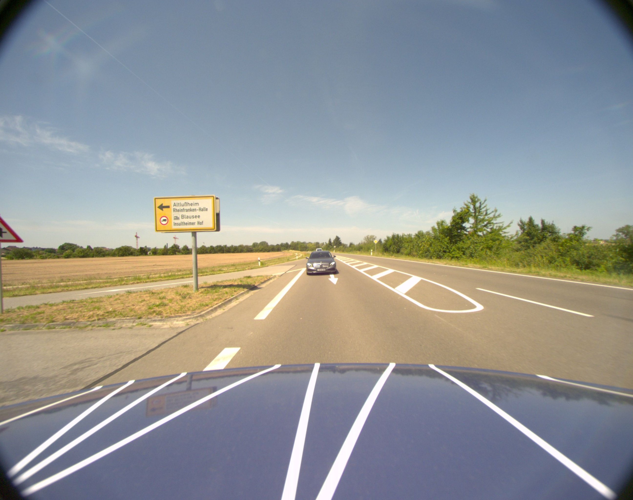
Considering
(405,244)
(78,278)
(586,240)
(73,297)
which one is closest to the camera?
(73,297)

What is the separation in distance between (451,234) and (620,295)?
17.5m

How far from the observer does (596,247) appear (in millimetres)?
11469

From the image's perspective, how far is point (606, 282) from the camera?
8523mm

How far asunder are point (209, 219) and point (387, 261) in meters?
19.1

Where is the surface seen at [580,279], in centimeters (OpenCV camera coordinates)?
(1103, 115, 932)

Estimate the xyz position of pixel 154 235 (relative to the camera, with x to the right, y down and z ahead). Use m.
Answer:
(-5.79, -0.59, 7.91)

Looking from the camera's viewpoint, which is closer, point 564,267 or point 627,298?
point 627,298

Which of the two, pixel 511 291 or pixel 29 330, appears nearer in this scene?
pixel 29 330

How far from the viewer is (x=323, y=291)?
881cm

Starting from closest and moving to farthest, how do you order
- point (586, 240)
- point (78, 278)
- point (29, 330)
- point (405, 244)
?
1. point (29, 330)
2. point (586, 240)
3. point (78, 278)
4. point (405, 244)

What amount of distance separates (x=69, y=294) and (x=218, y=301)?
10270mm

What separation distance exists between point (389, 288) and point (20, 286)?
2611 cm

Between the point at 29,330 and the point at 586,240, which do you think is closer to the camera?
the point at 29,330

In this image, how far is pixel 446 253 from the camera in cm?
2326

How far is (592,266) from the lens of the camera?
11896 mm

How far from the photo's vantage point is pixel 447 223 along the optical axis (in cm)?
2498

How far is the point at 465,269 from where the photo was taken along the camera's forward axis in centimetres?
1382

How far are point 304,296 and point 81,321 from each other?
594cm

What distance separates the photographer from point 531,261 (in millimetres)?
14181

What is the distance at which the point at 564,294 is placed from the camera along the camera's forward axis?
683cm

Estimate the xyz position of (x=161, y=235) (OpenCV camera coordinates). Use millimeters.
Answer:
(-5622, -592, 7980)

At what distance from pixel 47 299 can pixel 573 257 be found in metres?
25.7
